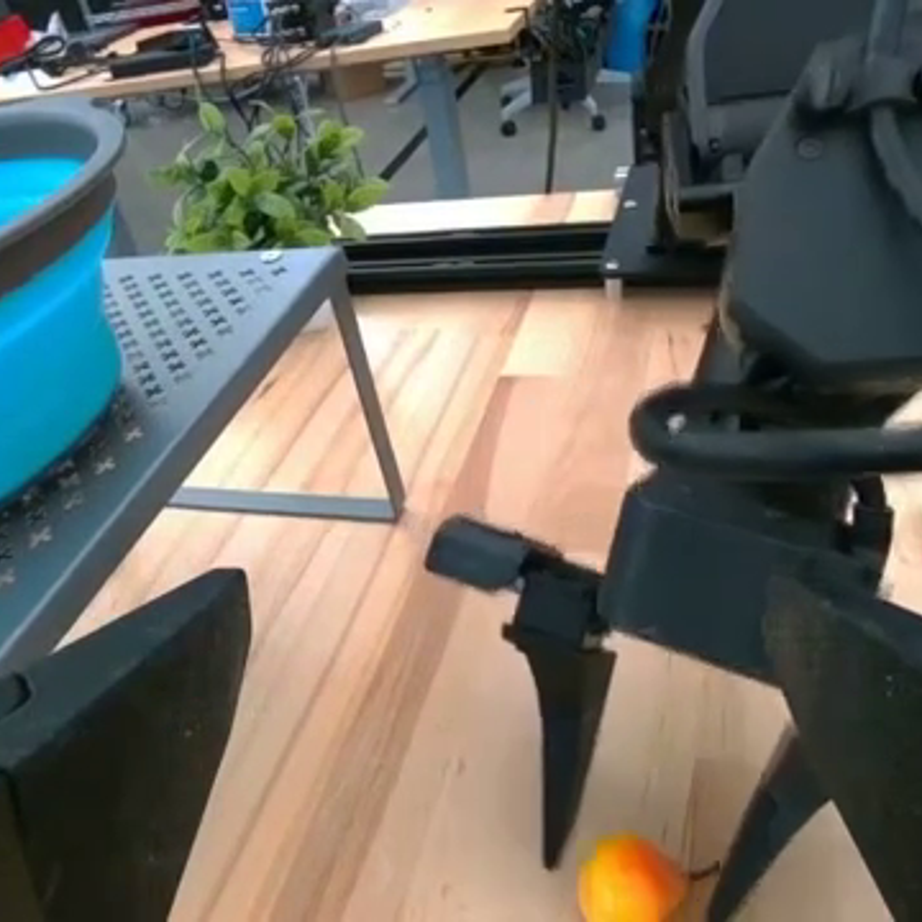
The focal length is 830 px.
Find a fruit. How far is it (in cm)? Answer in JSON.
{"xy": [631, 879], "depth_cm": 25.5}
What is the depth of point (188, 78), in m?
1.904
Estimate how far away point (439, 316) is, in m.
0.613
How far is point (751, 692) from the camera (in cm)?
32.4
